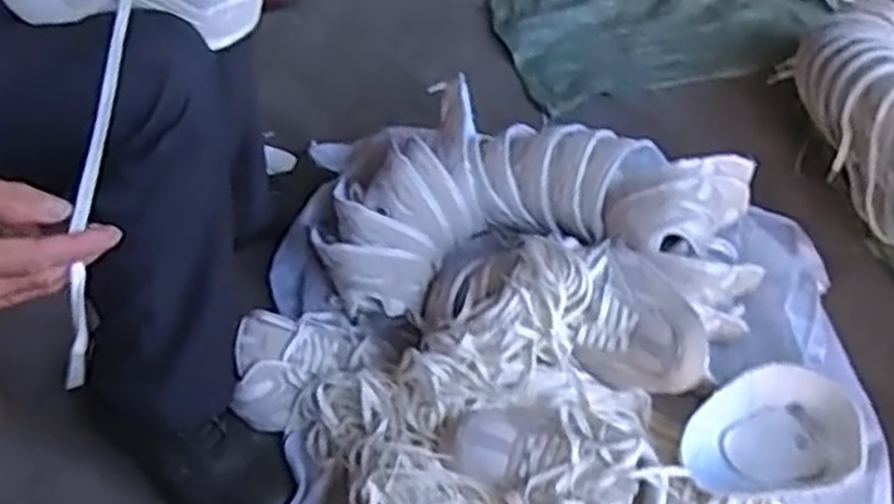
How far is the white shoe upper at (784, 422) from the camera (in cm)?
98.6
